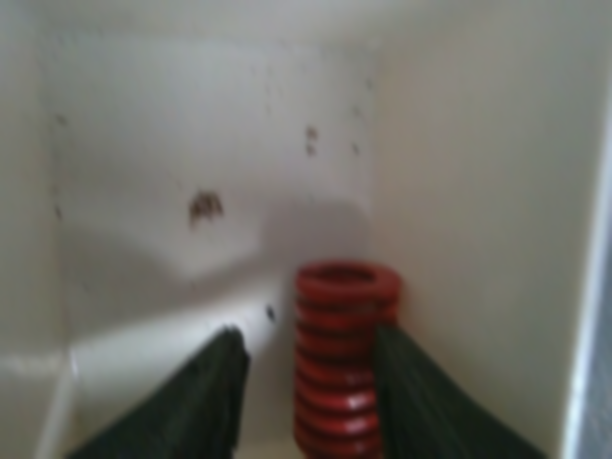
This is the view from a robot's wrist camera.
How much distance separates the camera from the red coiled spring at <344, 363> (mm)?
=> About 93mm.
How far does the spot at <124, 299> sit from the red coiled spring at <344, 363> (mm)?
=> About 64mm.
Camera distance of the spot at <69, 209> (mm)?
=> About 98mm.
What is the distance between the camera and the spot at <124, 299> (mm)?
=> About 105mm.
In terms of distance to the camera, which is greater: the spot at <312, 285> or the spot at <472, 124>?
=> The spot at <312, 285>.
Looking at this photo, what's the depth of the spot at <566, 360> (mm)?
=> About 61mm.
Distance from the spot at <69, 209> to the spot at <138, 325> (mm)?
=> About 37mm.
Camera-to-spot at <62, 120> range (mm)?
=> About 94mm.
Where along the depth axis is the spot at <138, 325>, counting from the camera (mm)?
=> About 107mm.
